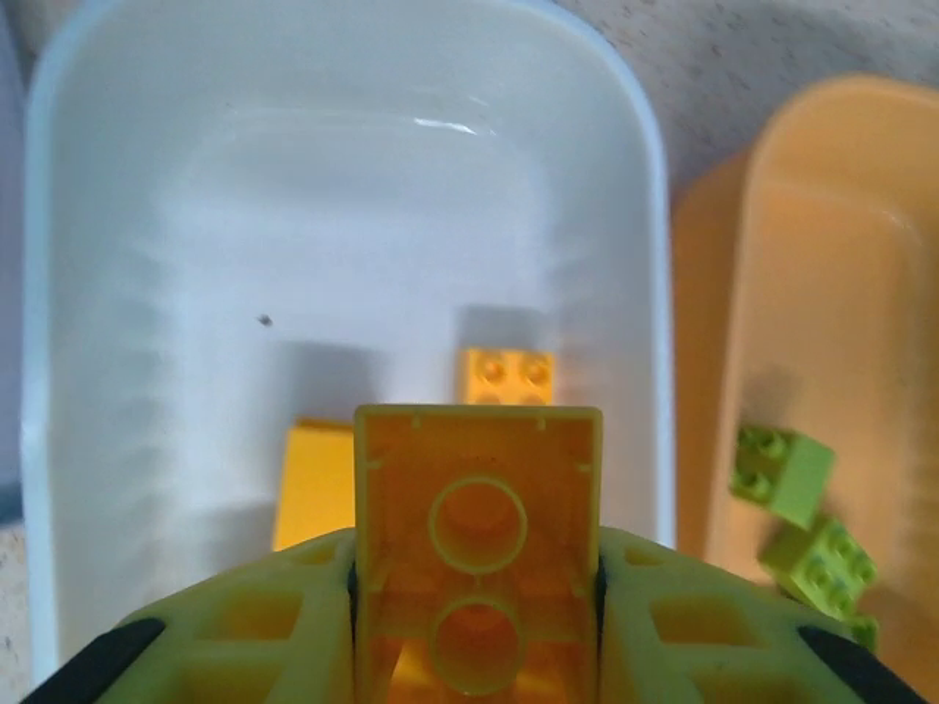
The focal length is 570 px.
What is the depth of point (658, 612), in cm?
6.3
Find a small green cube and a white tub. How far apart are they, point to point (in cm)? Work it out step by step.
Small green cube: pixel (781, 465), depth ≈ 21.3 cm
White tub: pixel (291, 198), depth ≈ 20.1 cm
Offset in the image plane ≈ 20.4 cm
Depth offset = 21.3 - 20.1 = 1.2 cm
Distance = √(offset in the image plane² + depth offset²) = √(20.4² + 1.2²) = 20.4 cm
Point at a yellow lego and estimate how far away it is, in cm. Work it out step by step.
Location: (509, 377)
Edge pixels: (459, 376), (552, 376)
Size in pixels = 552 - 459 = 93 px
Actual size ≈ 3.2 cm
Depth = focal length · actual size / size in pixels = 570 · 3.2 / 93 = 19.6 cm
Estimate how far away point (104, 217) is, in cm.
15.4
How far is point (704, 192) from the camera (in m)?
0.20
